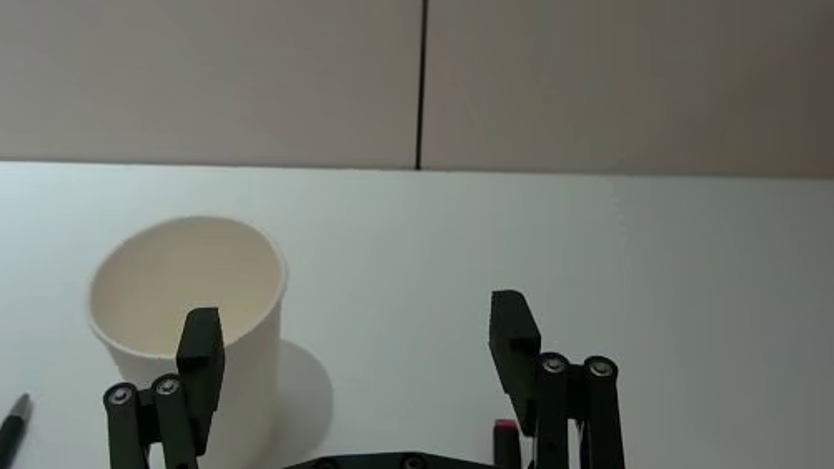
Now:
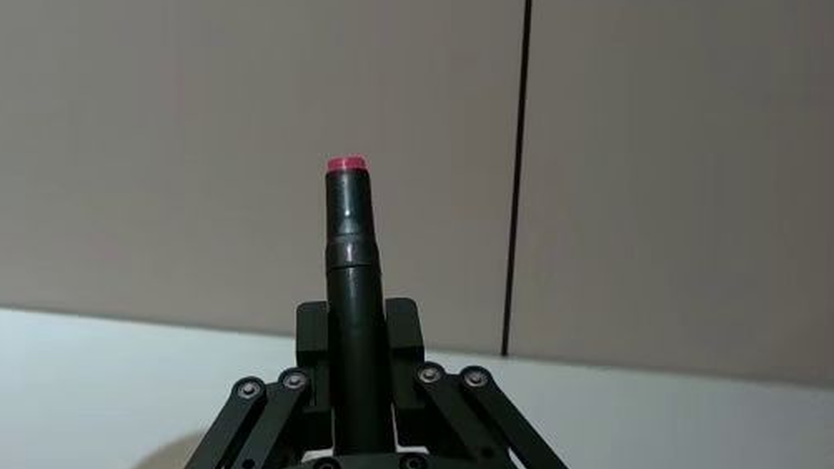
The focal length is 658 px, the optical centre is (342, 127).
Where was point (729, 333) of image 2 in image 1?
[598, 144]
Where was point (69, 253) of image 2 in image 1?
[15, 112]
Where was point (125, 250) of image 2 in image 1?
[70, 105]
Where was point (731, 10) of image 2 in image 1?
out of view
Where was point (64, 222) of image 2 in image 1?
[7, 82]
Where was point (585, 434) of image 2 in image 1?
[480, 230]
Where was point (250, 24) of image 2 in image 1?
out of view
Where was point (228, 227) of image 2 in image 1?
[166, 77]
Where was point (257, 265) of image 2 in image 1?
[195, 111]
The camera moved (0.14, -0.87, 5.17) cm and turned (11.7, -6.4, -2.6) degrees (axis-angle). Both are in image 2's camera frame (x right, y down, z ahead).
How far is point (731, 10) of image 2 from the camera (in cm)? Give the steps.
Match in image 1: out of view, so can't triangulate
Depth by eye: about 35.0 cm
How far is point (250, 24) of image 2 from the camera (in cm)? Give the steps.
Match in image 1: out of view, so can't triangulate
Depth by eye: about 40.9 cm
